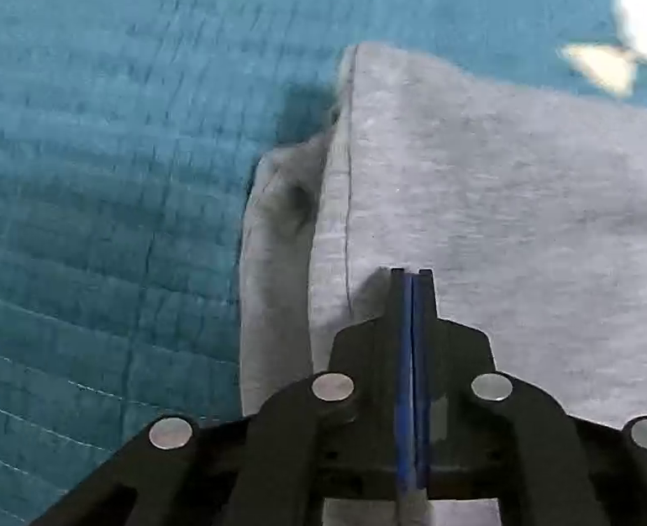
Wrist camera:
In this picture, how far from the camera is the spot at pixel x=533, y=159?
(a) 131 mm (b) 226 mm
(a)

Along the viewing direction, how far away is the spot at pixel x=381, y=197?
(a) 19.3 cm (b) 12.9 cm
(b)

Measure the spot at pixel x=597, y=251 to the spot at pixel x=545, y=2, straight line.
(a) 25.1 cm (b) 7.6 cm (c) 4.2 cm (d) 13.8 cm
(d)

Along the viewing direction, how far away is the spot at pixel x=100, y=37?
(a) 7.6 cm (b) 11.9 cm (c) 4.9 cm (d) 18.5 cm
(d)

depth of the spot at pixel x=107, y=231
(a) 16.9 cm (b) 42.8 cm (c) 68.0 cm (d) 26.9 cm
(a)

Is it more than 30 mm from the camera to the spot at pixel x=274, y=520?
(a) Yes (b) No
(a)

